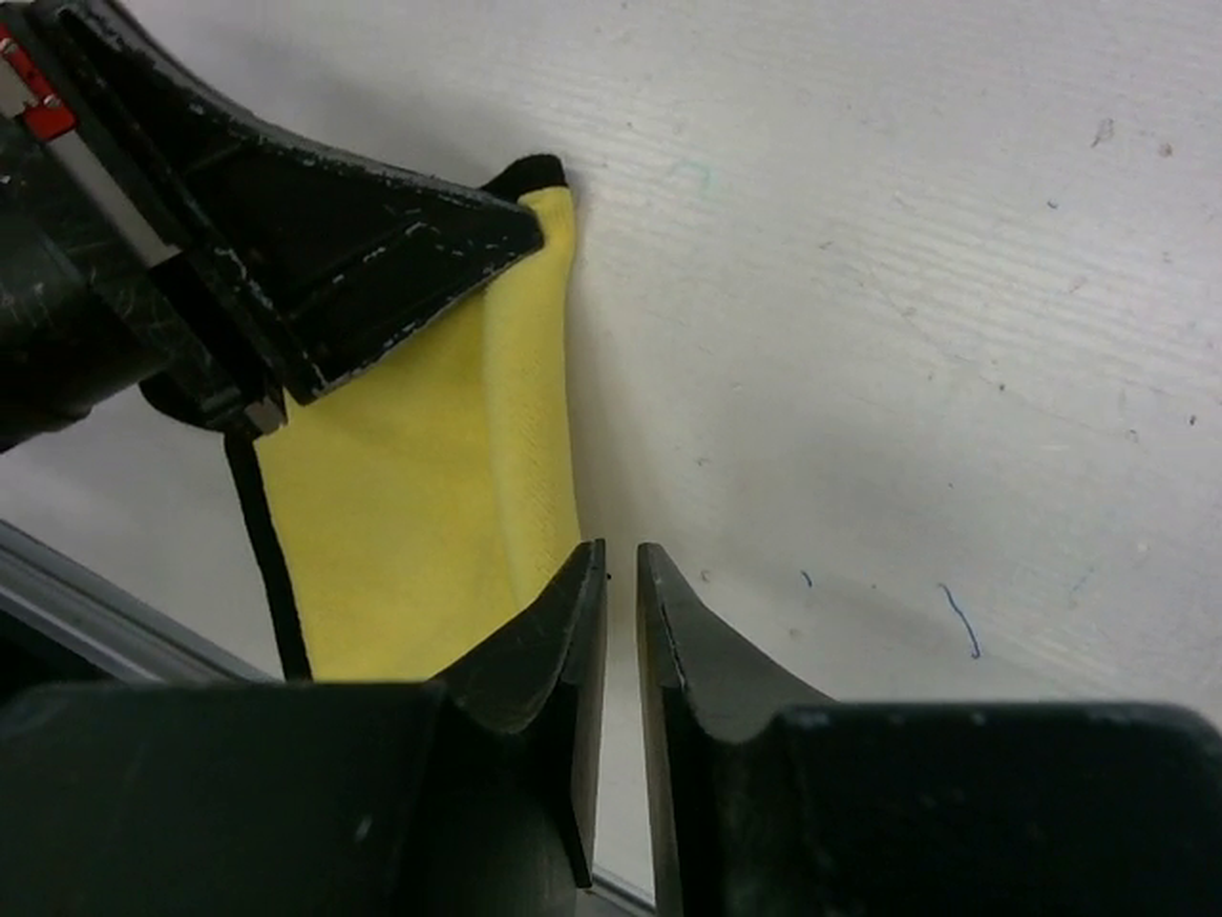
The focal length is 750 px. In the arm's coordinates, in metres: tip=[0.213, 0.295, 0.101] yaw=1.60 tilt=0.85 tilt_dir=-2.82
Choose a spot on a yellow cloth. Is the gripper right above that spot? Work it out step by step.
Yellow cloth: at (417, 488)
Going straight down, the gripper lands at: (712, 509)
Offset right in the image ≈ -0.100 m
Offset up in the image ≈ 0.004 m
Image right, in the arm's axes = (cos(yaw), sin(yaw)) = (cos(1.60), sin(1.60)) = (-0.029, 1.000)
Image up, in the arm's axes = (-sin(yaw), cos(yaw)) = (-1.000, -0.029)
Move = offset right × image right + offset up × image up = -0.100 × (-0.029, 1.000) + 0.004 × (-1.000, -0.029) = (-0.001, -0.100) m
Target = tip + move = (0.213, 0.295) + (-0.001, -0.100) = (0.212, 0.195) m
Distance to move = √((-0.001)² + (-0.100)²) = 0.100 m
Lined up (within 0.02 m)? 0.100 ≥ 0.02, so no
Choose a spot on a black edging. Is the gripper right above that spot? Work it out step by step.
Black edging: at (264, 543)
Going straight down, the gripper lands at: (712, 509)
Offset right in the image ≈ -0.166 m
Offset up in the image ≈ -0.018 m
Image right, in the arm's axes = (cos(yaw), sin(yaw)) = (cos(1.60), sin(1.60)) = (-0.029, 1.000)
Image up, in the arm's axes = (-sin(yaw), cos(yaw)) = (-1.000, -0.029)
Move = offset right × image right + offset up × image up = -0.166 × (-0.029, 1.000) + (-0.018) × (-1.000, -0.029) = (0.023, -0.165) m
Target = tip + move = (0.213, 0.295) + (0.023, -0.165) = (0.236, 0.130) m
Distance to move = √(0.023² + (-0.165)²) = 0.167 m
Lined up (within 0.02 m)? 0.167 ≥ 0.02, so no
